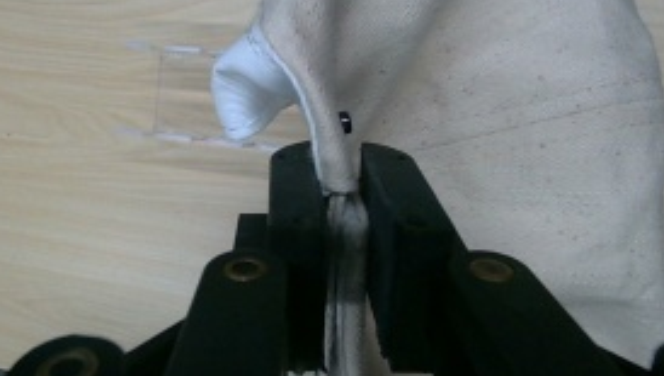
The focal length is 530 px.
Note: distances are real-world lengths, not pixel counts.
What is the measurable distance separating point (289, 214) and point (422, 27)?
0.076 meters

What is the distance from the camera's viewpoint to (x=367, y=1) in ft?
0.397

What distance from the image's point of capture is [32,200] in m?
0.470

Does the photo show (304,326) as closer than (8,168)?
Yes

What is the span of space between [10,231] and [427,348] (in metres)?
0.507

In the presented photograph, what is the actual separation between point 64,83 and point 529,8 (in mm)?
425

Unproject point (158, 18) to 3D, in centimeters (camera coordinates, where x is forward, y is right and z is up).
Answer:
(42.9, -14.7, 14.4)

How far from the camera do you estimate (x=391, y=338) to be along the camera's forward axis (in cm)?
8.3

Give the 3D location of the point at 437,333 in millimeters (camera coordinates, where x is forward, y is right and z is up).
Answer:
(81, 15, -22)

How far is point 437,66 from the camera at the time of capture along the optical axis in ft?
0.486

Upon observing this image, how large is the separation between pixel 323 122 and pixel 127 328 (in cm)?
43.6

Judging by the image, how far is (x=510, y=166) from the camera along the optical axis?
0.157 m

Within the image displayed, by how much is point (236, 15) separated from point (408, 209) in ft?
1.232

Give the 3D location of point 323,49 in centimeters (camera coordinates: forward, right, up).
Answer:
(10.2, -0.2, 2.7)

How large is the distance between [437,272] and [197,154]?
38.4 centimetres

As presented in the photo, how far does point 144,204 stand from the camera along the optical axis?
0.452 metres

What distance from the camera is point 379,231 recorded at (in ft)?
0.290

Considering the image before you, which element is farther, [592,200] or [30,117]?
[30,117]

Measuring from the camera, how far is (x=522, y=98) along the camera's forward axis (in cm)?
15.4

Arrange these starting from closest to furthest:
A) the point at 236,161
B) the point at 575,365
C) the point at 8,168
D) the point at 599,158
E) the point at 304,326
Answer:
the point at 575,365 → the point at 304,326 → the point at 599,158 → the point at 236,161 → the point at 8,168

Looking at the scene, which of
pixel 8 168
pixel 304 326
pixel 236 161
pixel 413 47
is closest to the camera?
pixel 304 326

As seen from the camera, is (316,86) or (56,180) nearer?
(316,86)

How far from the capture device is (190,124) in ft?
1.428
